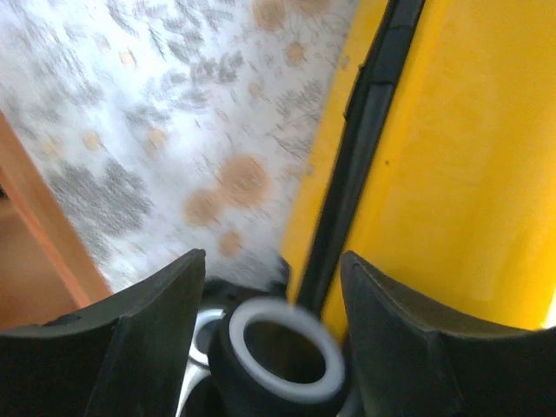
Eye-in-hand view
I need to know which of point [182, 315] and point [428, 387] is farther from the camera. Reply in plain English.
Point [182, 315] is further.
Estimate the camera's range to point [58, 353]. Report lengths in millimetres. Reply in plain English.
Estimated at 51 mm.
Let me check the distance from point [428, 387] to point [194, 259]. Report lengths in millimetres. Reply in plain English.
Around 92 mm.
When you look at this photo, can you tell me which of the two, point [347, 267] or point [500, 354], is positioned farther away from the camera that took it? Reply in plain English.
The farther one is point [347, 267].
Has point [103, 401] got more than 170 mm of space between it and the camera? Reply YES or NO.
NO
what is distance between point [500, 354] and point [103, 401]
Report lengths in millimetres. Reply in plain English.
~72 mm
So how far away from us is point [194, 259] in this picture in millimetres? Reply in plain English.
130 mm or so.
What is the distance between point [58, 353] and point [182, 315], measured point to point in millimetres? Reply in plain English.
I get 66 mm.
